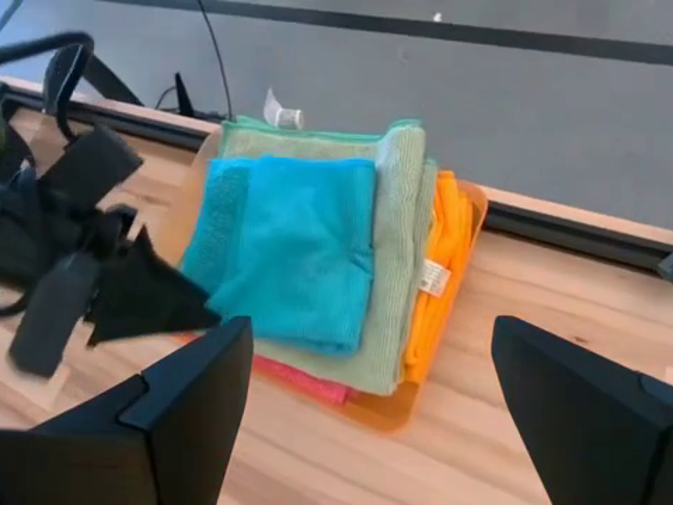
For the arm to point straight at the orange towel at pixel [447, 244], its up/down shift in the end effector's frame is 53 mm down.
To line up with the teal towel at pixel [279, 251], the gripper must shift left.
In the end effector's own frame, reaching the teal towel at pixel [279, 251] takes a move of 57 mm left, 65 mm down and 232 mm forward.
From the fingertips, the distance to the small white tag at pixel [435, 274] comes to 219 mm.
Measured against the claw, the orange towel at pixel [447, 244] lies right.
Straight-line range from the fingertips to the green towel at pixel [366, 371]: 211 mm.
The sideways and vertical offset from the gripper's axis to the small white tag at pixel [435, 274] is 57 mm right and 70 mm down.
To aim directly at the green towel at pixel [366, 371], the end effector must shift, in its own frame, down.
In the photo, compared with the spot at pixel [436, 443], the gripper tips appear higher.
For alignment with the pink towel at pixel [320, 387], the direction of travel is left.
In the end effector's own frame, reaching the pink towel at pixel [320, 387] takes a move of 25 mm left, 149 mm down and 177 mm forward.
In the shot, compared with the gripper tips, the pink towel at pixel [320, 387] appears lower.
